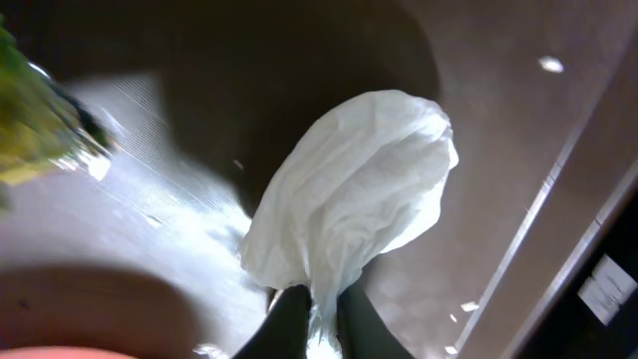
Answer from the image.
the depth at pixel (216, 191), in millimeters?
Roughly 92 millimeters.
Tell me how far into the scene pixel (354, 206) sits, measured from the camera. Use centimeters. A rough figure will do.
Roughly 8 centimeters.
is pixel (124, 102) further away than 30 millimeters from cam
Yes.
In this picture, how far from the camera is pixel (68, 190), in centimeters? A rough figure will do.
Roughly 8 centimeters.
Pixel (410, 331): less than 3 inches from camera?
No.
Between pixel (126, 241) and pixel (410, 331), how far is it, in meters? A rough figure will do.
Roughly 0.12 meters.
